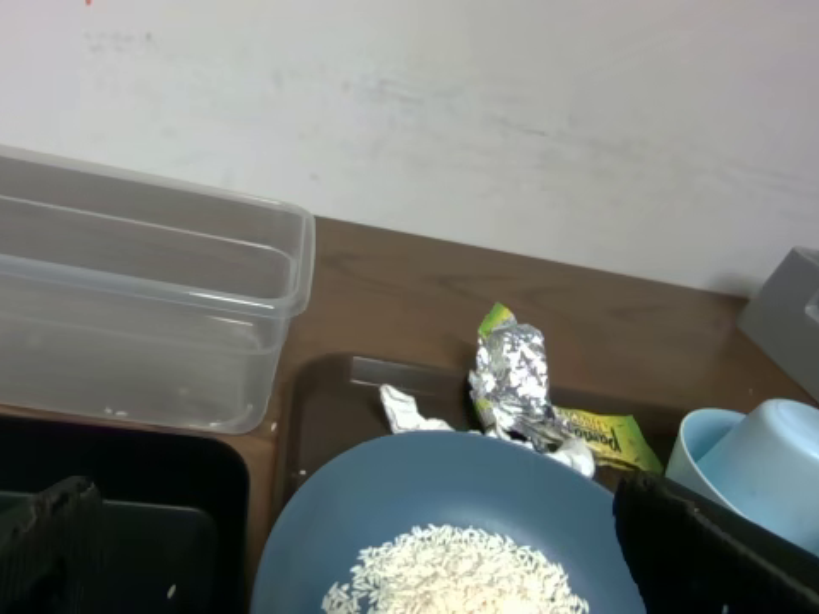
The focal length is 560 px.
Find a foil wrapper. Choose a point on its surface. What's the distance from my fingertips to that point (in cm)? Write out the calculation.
Where the fingertips would meet: at (352, 504), depth ≈ 9.5 cm
Foil wrapper: at (511, 384), depth ≈ 36.3 cm
Forward = object depth - fingertip depth = 36.3 - 9.5 = 26.8 cm
Right of the fingertips ≈ 10.1 cm
Down from the fingertips ≈ 1.6 cm
Total distance = sqrt(forward^2 + right^2 + down^2) = sqrt(26.8^2 + 10.1^2 + 1.6^2) = 28.7 cm
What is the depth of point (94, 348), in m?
0.279
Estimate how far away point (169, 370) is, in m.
0.291
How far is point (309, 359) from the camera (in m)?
0.405
